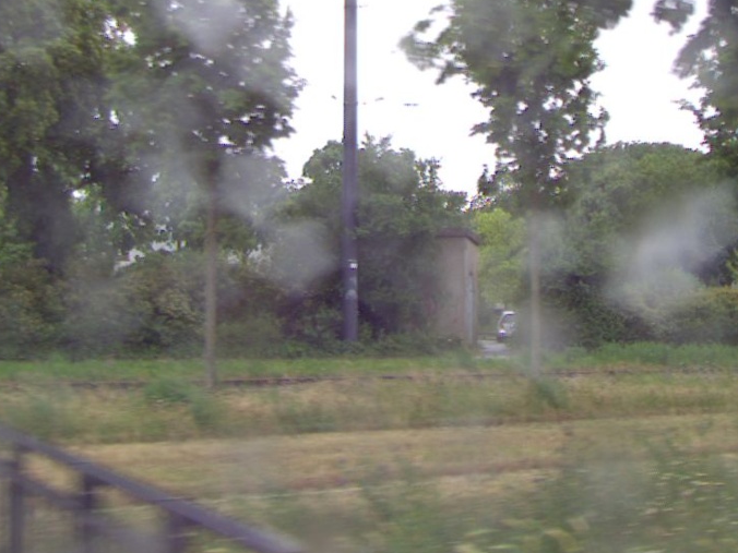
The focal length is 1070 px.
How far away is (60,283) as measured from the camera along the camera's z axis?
81.6 ft

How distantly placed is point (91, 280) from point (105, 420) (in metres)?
14.5

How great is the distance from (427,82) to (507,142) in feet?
35.5

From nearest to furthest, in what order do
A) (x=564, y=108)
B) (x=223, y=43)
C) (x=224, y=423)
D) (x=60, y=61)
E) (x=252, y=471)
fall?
1. (x=252, y=471)
2. (x=224, y=423)
3. (x=223, y=43)
4. (x=564, y=108)
5. (x=60, y=61)

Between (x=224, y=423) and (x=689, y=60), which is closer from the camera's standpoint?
(x=689, y=60)

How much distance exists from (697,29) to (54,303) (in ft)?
67.6

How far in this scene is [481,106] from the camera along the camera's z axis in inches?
626

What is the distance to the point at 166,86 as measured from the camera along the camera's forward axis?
43.2ft

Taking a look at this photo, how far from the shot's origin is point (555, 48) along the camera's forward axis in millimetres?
6024

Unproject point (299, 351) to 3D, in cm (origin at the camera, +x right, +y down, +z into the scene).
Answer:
(-145, 150, 2215)

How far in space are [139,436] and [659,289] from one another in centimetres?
2972

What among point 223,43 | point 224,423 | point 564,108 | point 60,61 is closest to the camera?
point 224,423

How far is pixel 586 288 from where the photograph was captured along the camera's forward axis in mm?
31394

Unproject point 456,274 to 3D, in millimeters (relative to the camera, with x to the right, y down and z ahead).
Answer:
(2435, -65, 30065)

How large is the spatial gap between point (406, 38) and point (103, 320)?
781 inches

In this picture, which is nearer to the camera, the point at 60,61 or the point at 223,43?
the point at 223,43

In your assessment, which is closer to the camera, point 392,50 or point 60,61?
point 392,50

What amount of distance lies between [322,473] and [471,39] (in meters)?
4.09

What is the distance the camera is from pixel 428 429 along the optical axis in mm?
11652

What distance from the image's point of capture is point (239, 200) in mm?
14310

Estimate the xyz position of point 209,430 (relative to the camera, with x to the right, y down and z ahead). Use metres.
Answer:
(-1.77, 1.63, 11.81)

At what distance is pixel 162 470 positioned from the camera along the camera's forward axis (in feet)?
28.2

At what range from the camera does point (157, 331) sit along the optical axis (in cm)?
2506
